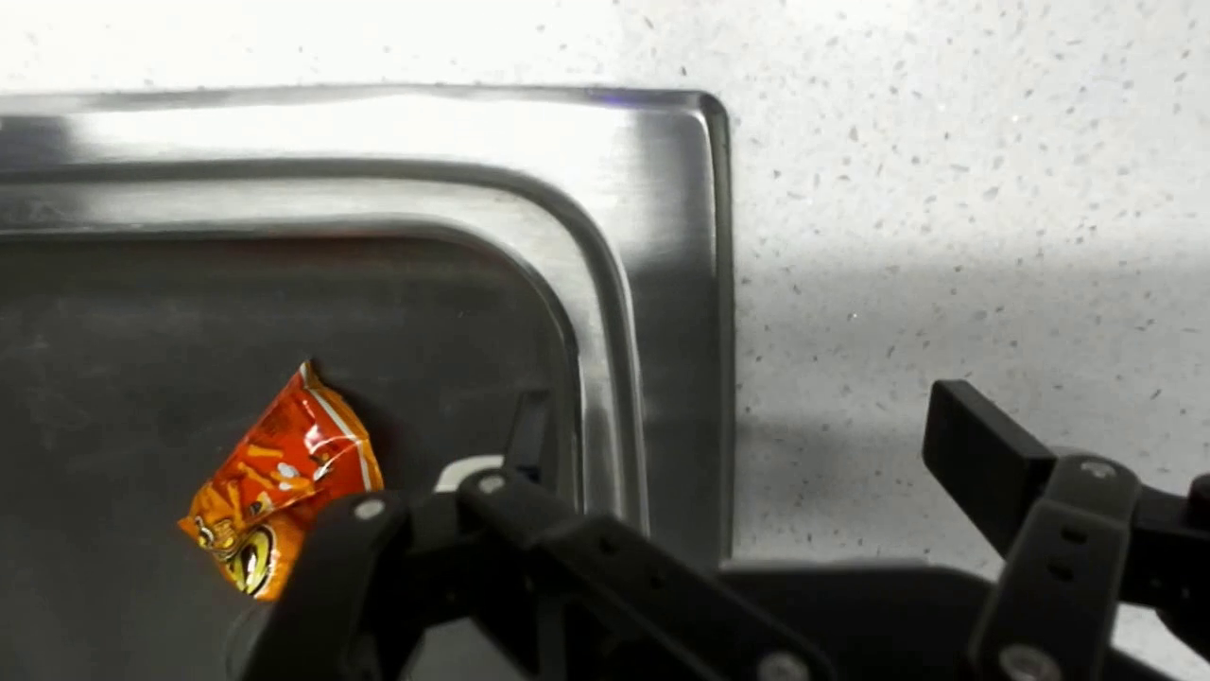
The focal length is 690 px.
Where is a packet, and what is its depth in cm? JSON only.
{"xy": [300, 462], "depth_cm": 34.5}
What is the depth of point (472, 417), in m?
0.365
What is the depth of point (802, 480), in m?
0.229
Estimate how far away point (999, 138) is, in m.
0.198
